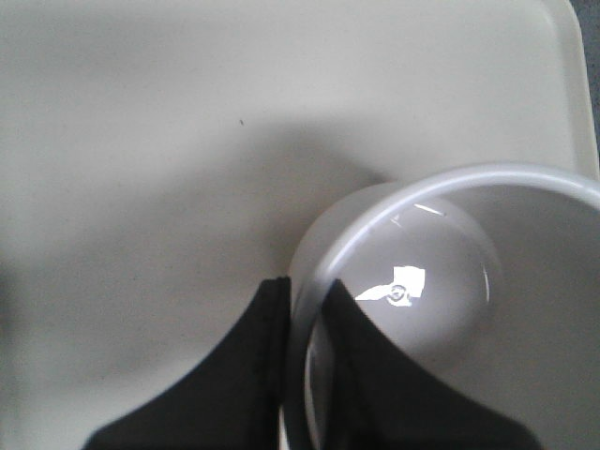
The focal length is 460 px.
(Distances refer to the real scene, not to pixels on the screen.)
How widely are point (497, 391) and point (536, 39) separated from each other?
0.19m

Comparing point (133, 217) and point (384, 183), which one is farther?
point (384, 183)

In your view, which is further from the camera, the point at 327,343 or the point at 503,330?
the point at 503,330

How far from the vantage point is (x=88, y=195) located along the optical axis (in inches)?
6.03

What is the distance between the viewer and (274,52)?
7.34 inches

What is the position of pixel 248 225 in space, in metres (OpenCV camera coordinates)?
(-0.020, 0.008, 0.176)

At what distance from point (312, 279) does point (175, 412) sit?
4.6 centimetres

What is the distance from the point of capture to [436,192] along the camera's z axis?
0.348 ft

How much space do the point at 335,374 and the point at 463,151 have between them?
0.558 ft

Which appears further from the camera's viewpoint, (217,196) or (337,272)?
(217,196)

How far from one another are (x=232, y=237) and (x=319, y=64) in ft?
0.27

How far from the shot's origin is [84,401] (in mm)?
148

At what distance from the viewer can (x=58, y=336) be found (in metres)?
0.15

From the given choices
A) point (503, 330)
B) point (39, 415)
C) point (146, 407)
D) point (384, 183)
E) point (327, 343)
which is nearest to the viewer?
point (146, 407)

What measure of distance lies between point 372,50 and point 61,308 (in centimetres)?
16.1

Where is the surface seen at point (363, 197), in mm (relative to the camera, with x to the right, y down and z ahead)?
(27, -3, 197)

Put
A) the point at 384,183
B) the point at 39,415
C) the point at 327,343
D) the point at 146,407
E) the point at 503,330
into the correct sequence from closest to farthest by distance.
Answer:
the point at 146,407 → the point at 327,343 → the point at 39,415 → the point at 503,330 → the point at 384,183

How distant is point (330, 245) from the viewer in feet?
0.34

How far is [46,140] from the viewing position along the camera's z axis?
149 millimetres

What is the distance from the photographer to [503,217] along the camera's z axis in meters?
0.16

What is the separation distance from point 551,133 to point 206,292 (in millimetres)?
206

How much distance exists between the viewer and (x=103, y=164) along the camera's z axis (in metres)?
0.16

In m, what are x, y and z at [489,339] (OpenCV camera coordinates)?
(0.073, 0.052, 0.179)
